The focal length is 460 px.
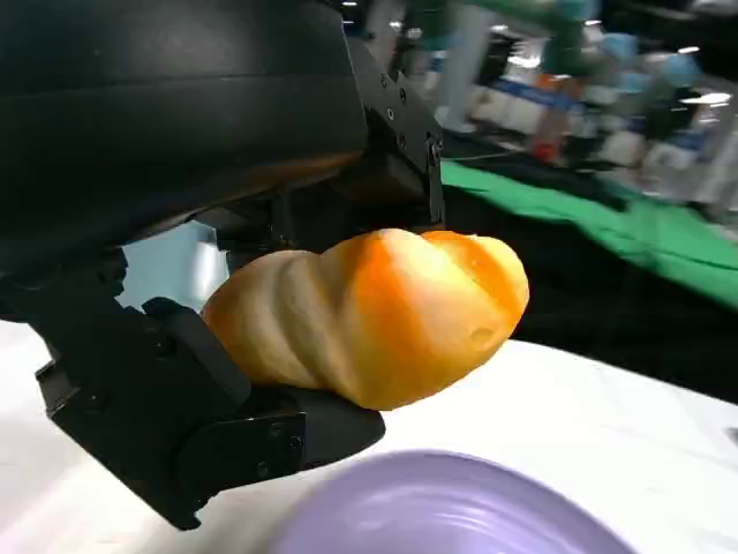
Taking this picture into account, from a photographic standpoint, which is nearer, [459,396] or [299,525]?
[299,525]

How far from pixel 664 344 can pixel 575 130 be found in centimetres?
57.0

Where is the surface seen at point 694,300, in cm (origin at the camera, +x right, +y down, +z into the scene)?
(46.2, 3.2, 65.0)

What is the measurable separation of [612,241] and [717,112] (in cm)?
522.4

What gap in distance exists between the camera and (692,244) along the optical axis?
774 millimetres

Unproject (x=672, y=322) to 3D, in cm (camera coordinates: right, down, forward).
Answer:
(44.1, 6.5, 66.7)

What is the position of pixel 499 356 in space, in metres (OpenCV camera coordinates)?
(0.121, 0.075, 0.441)

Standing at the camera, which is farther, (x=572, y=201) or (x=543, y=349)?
(x=572, y=201)

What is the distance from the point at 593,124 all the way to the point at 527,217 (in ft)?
1.615

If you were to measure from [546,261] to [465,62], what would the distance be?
1.119 meters

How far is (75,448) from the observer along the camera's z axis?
22.4cm

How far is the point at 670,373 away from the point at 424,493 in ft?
2.012

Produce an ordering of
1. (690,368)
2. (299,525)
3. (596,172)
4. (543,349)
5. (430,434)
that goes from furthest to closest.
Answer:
(596,172)
(690,368)
(543,349)
(430,434)
(299,525)

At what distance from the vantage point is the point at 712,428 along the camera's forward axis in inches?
16.81

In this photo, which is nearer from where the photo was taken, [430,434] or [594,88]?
[430,434]

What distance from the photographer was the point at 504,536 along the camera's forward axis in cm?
23.7

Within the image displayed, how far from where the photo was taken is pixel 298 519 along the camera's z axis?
0.205 meters

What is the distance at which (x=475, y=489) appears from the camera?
0.247 meters

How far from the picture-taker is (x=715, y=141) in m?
4.592

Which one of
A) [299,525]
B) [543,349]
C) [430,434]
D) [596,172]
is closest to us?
[299,525]

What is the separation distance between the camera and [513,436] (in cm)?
33.2

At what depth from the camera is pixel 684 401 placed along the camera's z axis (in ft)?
1.526

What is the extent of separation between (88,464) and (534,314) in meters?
0.629
